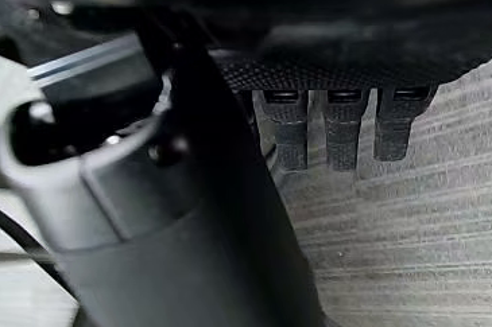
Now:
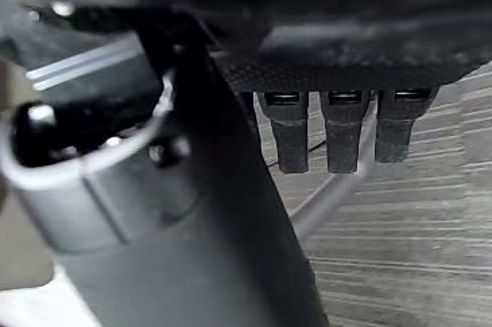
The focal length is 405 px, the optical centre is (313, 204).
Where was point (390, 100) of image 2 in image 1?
on the gripper
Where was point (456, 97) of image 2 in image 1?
hidden
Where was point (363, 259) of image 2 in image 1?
hidden
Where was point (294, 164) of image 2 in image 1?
on the gripper
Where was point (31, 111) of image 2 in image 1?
on the gripper
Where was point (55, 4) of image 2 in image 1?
on the gripper
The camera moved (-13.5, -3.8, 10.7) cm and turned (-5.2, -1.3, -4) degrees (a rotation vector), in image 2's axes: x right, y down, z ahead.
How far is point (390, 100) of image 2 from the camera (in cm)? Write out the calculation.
In image 1: it moves with the camera, so can't triangulate
Estimated depth ≈ 12.9 cm
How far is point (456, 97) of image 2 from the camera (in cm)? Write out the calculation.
In image 1: hidden, so can't triangulate
Estimated depth ≈ 64.2 cm
